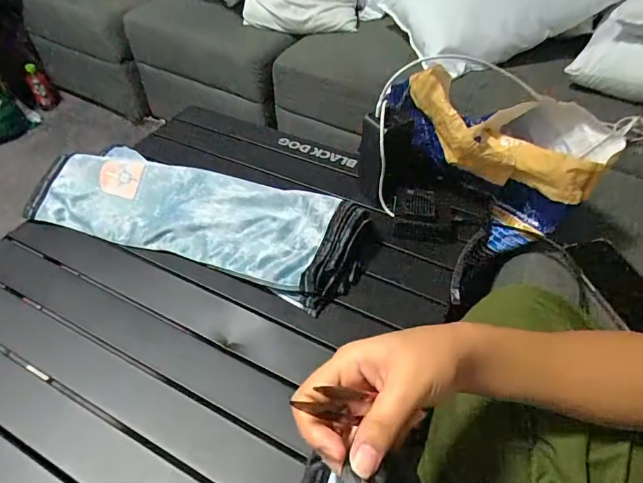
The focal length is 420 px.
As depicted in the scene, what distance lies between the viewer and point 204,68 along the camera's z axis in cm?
127.1

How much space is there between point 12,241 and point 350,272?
479 millimetres

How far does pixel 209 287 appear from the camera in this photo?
54.0cm

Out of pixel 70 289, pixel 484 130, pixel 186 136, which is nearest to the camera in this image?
pixel 70 289

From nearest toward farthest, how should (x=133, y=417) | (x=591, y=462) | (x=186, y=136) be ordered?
(x=591, y=462)
(x=133, y=417)
(x=186, y=136)

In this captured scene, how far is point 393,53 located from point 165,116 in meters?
0.822

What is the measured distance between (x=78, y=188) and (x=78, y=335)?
0.244 m

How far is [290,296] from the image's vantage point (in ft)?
1.707

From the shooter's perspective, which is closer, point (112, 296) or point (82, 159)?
point (112, 296)

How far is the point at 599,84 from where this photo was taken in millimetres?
899

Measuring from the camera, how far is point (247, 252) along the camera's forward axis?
1.779ft

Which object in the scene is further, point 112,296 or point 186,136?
point 186,136

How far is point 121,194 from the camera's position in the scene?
2.048 ft

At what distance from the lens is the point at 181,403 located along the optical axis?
441 mm

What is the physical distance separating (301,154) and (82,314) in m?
0.408

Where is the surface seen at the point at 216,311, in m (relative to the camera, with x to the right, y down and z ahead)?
(-0.129, 0.086, 0.518)

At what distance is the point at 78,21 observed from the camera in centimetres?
127.6

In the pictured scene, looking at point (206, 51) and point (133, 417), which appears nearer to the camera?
point (133, 417)

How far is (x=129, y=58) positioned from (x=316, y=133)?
67.5 centimetres

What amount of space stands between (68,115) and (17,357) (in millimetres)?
1437

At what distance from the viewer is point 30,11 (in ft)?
4.452

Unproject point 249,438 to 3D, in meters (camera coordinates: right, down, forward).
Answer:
(-0.072, 0.196, 0.417)

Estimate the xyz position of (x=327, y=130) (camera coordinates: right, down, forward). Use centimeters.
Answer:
(1.5, -30.3, 114.7)
